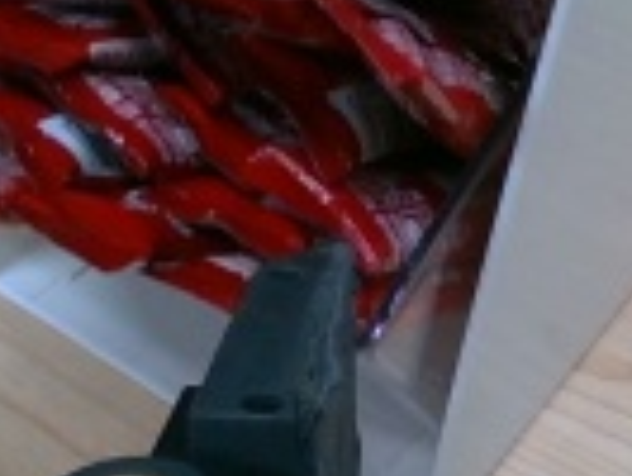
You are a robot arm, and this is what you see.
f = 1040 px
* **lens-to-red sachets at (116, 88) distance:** 6.5 in
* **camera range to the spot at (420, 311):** 6.9 in
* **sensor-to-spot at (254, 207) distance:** 6.2 in
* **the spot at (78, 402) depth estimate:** 9.8 in
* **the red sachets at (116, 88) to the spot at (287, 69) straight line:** 1.1 in
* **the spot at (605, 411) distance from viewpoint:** 9.4 in
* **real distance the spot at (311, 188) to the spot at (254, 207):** 0.4 in
